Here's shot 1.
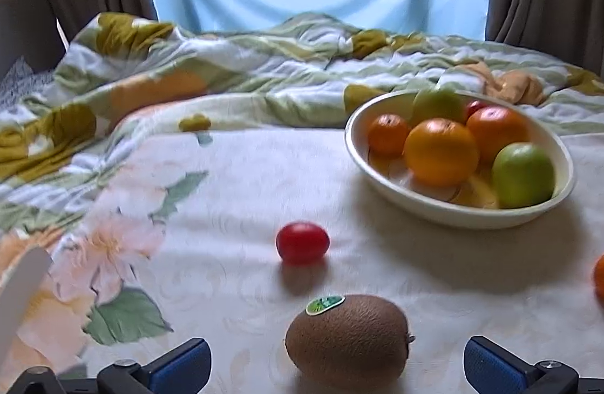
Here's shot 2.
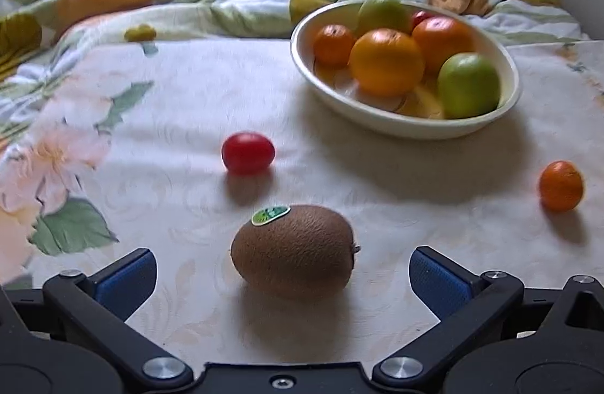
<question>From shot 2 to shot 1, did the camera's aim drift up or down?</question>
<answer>Up</answer>
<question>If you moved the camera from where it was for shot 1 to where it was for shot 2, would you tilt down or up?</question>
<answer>Down</answer>
